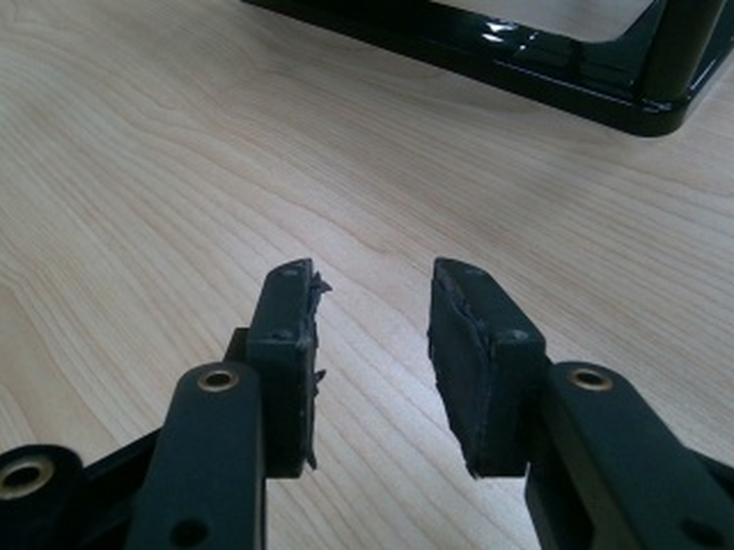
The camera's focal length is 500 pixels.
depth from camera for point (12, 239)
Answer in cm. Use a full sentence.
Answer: Point (12, 239) lies at roughly 23.4 cm from the camera.
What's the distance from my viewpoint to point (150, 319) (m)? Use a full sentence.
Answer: Point (150, 319) sits 0.194 m from the camera.
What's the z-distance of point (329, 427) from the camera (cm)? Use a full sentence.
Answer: The depth of point (329, 427) is 15.9 cm.
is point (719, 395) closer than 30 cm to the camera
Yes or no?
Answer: yes
